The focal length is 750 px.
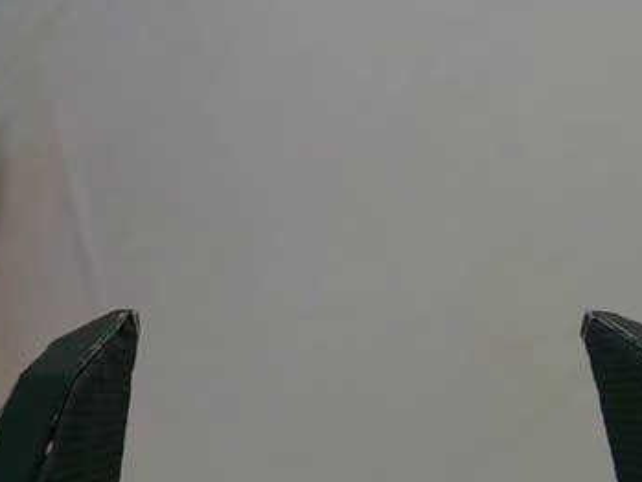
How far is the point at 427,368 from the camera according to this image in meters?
0.219

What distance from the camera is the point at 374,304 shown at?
244 mm

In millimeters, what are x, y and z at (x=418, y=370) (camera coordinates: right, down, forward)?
(28, 38, 220)

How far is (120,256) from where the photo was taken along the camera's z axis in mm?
351

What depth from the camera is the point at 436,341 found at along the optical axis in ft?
0.730

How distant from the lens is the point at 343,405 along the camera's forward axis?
0.229 metres

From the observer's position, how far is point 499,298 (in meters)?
0.218

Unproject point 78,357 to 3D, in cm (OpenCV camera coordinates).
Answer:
(-2.9, 1.4, 9.0)

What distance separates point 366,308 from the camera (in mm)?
246

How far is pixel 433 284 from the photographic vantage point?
23.5 cm

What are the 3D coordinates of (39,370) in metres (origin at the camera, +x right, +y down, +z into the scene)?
(-0.033, 0.015, 0.087)

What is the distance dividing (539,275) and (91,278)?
22.1 centimetres

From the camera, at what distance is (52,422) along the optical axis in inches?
3.08
